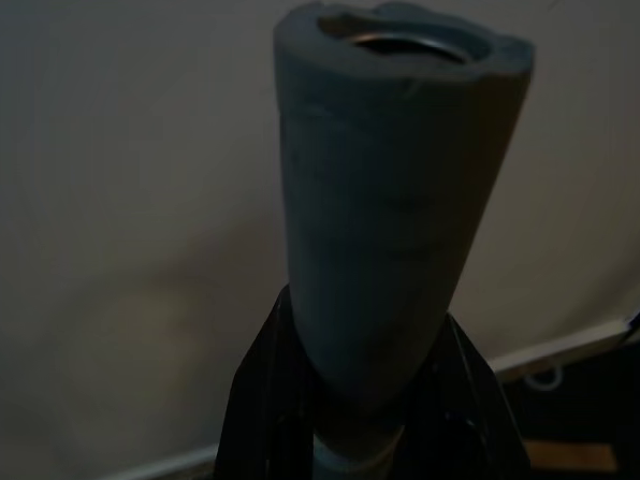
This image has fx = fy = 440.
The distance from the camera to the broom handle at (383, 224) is 0.052 metres.
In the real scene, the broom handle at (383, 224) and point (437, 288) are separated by 0.014 metres, point to point.
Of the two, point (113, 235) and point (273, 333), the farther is point (113, 235).
